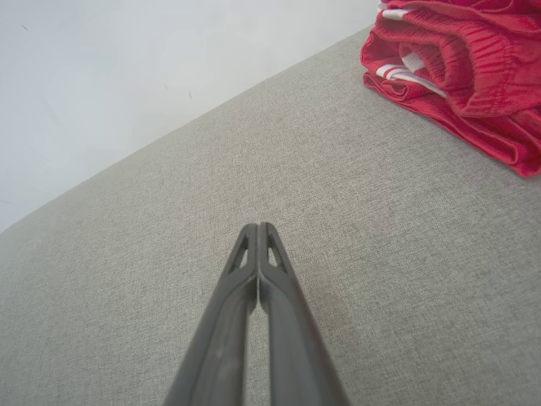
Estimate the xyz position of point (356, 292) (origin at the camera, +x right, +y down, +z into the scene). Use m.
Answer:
(0.048, 0.049, 0.149)

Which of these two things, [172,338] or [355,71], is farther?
[355,71]

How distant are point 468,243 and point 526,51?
95 mm

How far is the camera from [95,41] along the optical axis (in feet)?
1.71

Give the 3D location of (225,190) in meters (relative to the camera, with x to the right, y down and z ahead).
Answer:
(-0.041, -0.011, 0.247)

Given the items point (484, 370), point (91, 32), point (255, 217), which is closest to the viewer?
point (484, 370)

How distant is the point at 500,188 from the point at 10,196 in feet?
3.14

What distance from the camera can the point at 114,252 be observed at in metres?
0.26

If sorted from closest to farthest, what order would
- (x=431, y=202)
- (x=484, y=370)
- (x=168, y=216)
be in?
(x=484, y=370) → (x=431, y=202) → (x=168, y=216)

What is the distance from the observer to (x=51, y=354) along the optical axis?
0.21 metres

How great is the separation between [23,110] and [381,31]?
2.319 ft

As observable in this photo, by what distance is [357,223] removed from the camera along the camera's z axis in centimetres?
17.4

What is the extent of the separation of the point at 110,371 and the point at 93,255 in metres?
0.13

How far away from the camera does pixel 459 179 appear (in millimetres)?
164

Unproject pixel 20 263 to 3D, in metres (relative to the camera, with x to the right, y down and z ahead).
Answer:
(-0.324, 0.078, 0.337)

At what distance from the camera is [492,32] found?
5.39 inches

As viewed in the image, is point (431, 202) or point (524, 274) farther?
point (431, 202)

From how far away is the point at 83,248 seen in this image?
0.943 feet

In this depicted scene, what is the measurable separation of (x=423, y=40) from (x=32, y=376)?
0.39 metres

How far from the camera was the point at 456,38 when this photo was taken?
0.16 metres

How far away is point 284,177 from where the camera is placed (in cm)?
22.6

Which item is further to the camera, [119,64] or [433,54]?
[119,64]

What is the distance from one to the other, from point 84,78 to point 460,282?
694 millimetres
